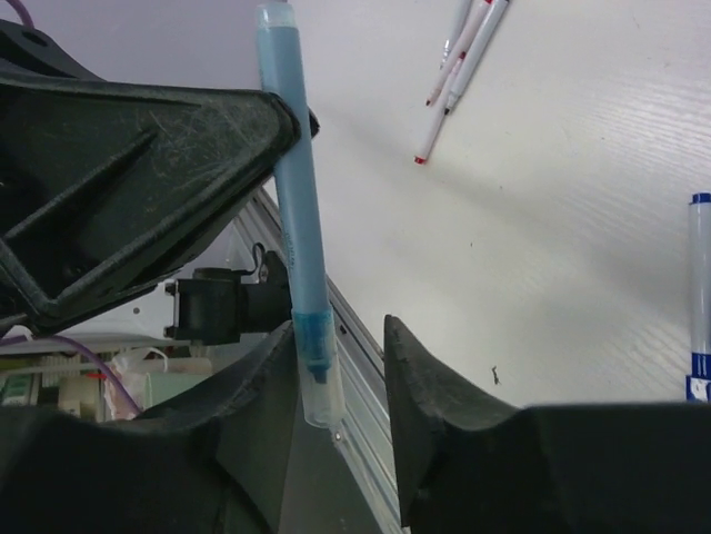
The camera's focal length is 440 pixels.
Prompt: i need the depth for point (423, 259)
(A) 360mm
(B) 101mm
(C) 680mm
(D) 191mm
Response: (A)

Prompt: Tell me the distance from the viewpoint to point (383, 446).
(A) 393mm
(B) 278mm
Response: (A)

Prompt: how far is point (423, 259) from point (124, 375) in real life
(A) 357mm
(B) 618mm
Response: (B)

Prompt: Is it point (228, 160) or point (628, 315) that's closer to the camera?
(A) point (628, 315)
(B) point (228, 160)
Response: (B)

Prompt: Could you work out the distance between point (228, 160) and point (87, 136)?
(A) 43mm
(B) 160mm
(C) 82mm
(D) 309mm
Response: (A)

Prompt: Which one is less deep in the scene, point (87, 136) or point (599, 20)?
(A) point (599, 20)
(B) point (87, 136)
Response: (B)

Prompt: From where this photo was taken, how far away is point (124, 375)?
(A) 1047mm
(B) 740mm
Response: (B)

